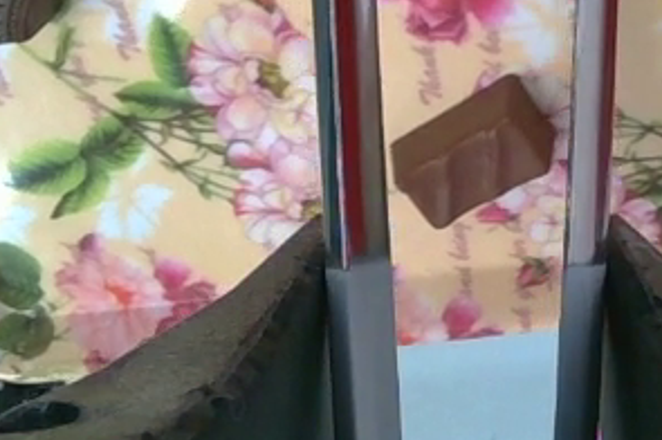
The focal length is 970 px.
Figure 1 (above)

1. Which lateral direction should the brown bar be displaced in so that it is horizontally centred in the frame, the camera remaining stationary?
Left.
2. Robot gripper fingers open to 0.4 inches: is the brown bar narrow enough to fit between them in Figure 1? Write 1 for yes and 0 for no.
0
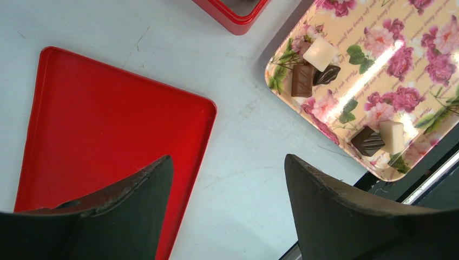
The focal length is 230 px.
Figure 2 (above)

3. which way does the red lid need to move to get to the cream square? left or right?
Right.
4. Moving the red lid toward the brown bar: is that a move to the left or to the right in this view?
Right.
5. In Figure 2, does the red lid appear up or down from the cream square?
Down.
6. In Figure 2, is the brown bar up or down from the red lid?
Up.
